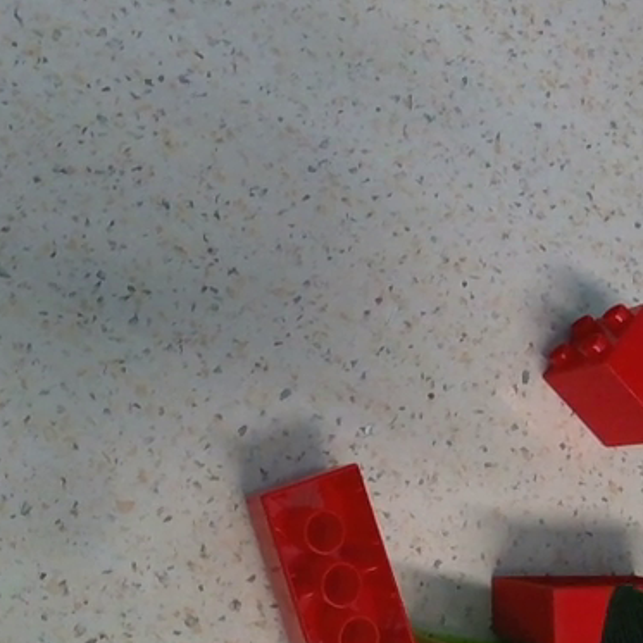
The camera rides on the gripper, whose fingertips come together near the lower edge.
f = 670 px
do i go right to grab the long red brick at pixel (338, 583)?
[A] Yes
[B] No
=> A
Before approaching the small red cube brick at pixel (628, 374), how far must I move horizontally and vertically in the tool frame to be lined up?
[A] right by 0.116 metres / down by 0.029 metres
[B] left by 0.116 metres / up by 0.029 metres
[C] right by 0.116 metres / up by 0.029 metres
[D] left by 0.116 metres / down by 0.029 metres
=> A
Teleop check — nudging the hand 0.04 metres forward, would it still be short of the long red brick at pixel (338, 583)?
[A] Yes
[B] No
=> A
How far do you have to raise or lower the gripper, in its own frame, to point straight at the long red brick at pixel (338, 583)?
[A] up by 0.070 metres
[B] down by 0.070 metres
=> B
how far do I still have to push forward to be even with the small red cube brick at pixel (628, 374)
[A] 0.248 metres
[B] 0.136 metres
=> B
